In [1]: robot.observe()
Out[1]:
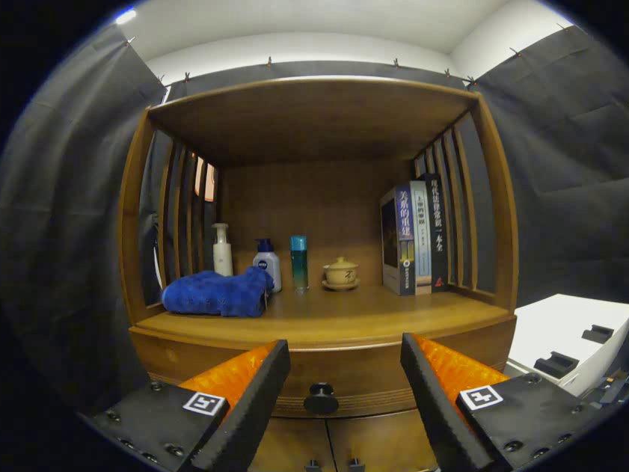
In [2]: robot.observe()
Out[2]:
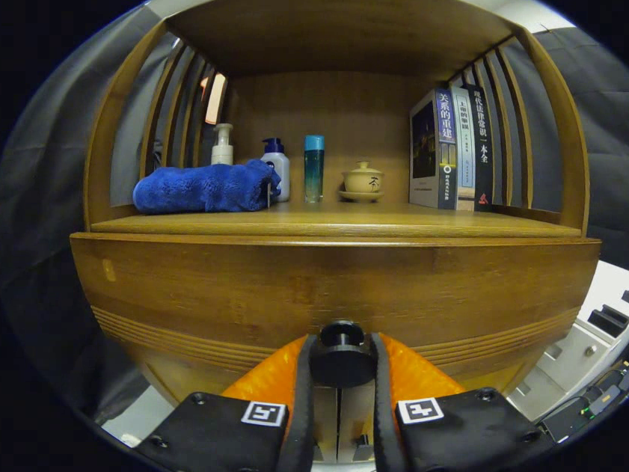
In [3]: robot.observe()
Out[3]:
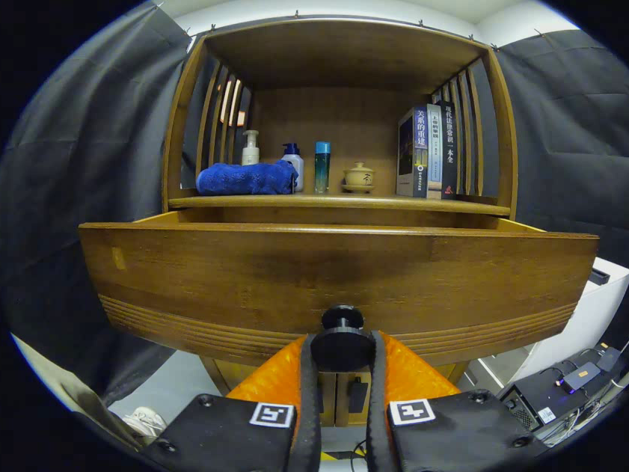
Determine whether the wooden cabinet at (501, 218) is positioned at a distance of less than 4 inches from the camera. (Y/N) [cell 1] N
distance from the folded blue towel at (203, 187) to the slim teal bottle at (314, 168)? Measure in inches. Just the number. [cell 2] 10
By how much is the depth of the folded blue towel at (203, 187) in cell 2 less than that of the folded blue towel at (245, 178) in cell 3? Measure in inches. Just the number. 6
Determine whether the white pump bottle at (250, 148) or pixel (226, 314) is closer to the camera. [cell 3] pixel (226, 314)
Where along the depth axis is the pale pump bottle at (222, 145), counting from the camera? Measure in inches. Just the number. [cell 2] 17
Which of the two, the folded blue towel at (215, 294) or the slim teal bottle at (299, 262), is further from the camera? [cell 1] slim teal bottle
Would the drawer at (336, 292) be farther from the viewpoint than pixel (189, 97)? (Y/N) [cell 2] N
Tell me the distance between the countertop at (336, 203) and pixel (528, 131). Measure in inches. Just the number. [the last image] 55
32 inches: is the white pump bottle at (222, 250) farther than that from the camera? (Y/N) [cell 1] N
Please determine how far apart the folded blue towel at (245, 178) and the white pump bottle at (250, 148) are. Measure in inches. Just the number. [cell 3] 10
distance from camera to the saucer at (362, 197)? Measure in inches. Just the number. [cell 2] 18
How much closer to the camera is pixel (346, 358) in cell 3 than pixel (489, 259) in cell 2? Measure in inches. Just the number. 1
